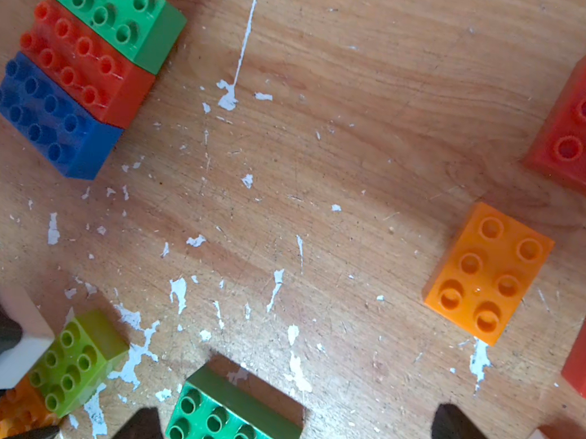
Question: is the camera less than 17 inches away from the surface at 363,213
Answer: Yes

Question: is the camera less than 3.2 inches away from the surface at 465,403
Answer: No

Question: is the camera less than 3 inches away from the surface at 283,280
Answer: No

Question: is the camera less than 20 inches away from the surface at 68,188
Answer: Yes

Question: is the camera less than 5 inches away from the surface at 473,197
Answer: No

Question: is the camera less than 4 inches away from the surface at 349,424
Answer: No

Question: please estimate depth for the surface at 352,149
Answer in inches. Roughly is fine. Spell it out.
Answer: Eight inches

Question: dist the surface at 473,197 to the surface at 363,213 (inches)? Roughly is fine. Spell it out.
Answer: Two inches

